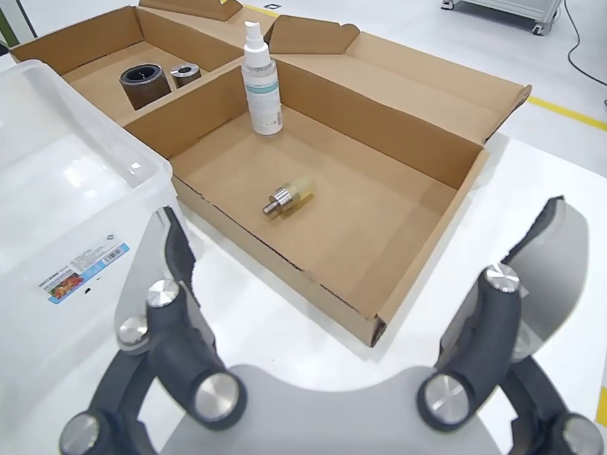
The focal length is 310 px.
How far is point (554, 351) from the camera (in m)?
0.250
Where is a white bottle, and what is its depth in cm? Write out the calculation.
Position in the image: (261, 80)
Edges: (251, 21), (269, 135)
Size in pixels = sqrt((269 - 251)^2 + (135 - 21)^2) = 115 px
Actual size ≈ 13.6 cm
Depth = focal length * actual size / size in pixels = 310 * 13.6 / 115 = 36.7 cm
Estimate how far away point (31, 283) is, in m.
0.191
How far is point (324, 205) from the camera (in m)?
0.344
